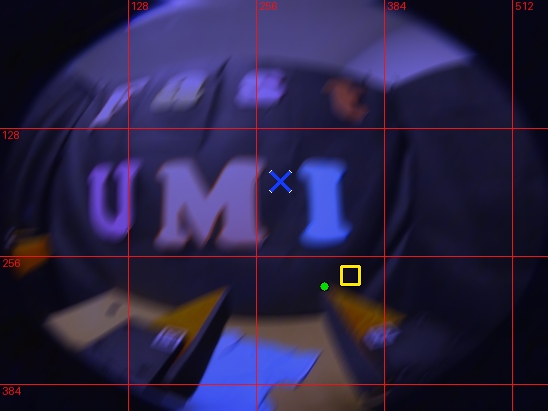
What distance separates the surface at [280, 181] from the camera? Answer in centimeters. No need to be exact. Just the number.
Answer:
60
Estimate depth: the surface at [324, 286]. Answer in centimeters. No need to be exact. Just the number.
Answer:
57
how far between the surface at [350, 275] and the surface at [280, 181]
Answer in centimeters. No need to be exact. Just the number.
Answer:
46
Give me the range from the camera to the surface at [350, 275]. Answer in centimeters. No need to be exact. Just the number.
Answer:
59
